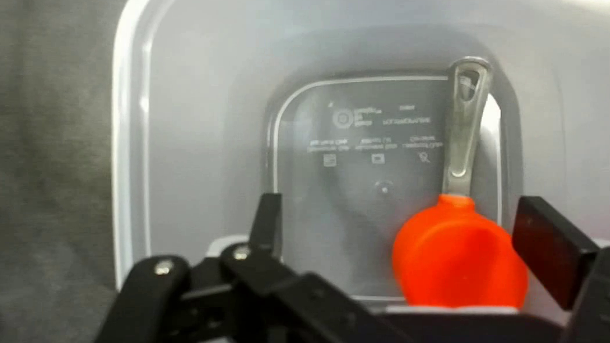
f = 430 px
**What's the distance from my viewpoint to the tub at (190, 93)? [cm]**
22.3 centimeters

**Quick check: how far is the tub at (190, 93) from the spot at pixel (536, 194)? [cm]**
18.0 centimeters

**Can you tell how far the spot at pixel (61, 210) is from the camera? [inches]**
9.5 inches

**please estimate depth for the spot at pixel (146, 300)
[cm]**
9.5 centimeters

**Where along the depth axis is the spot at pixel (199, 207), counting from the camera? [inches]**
8.9 inches

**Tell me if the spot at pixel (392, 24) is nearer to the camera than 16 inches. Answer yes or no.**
yes

